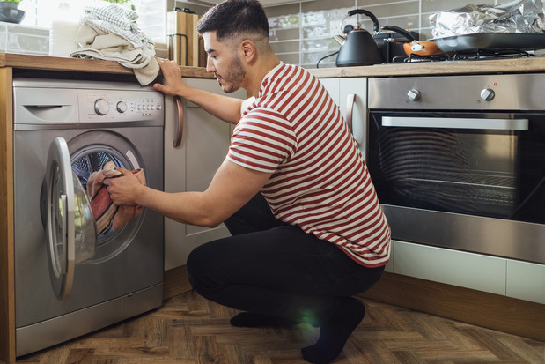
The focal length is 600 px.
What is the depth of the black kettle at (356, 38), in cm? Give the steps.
Edge pixels: (359, 9), (359, 66)
Physical span ≈ 22.8 cm
Apparent span = 66 − 9 = 57 px
Depth = focal length × physical span ÷ apparent span = 600 × 22.8 ÷ 57 = 240.0 cm
